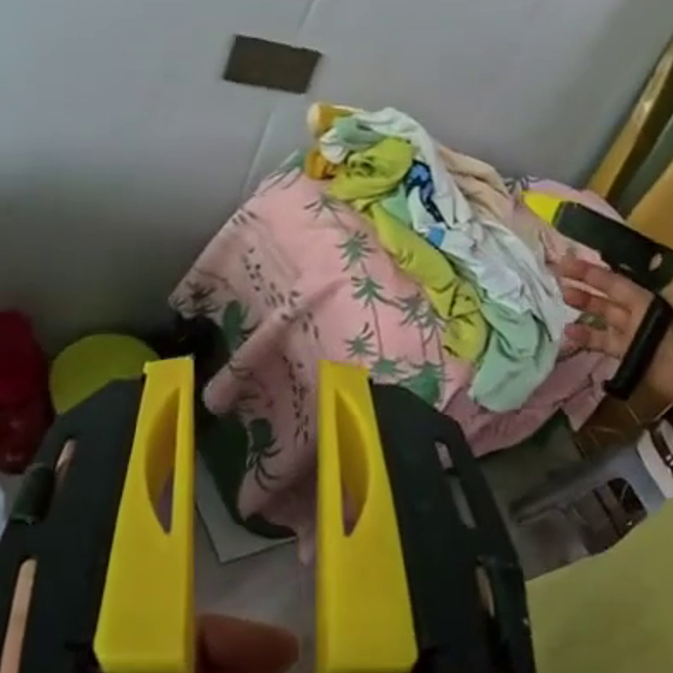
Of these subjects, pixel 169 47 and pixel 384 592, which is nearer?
pixel 384 592

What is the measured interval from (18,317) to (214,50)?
2.570ft

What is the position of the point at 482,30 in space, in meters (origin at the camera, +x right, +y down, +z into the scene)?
(0.443, -0.865, 1.223)

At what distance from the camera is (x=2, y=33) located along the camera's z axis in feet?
2.122

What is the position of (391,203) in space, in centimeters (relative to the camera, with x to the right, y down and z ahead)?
(11.4, -26.5, 96.4)

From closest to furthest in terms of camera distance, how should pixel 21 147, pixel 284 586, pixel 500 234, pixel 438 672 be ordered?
1. pixel 438 672
2. pixel 21 147
3. pixel 500 234
4. pixel 284 586

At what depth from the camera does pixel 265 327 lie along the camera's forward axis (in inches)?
39.17

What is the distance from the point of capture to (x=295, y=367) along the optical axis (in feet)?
3.339

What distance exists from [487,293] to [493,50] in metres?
0.831

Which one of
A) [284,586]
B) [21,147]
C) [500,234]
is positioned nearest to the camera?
[21,147]

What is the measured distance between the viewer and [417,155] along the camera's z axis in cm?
92.9

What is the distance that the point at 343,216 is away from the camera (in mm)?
983

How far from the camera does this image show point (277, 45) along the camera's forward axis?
0.990 m

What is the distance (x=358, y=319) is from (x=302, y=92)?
0.620 m

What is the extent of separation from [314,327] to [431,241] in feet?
0.973

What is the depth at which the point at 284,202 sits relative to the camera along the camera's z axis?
3.456 ft

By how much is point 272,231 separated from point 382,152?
11.88 inches

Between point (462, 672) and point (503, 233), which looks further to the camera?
point (503, 233)

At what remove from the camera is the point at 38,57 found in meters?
0.724

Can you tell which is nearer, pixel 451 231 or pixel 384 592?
pixel 384 592

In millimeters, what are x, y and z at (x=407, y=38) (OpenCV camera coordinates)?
(206, -767, 1140)

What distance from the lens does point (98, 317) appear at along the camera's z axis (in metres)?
1.305
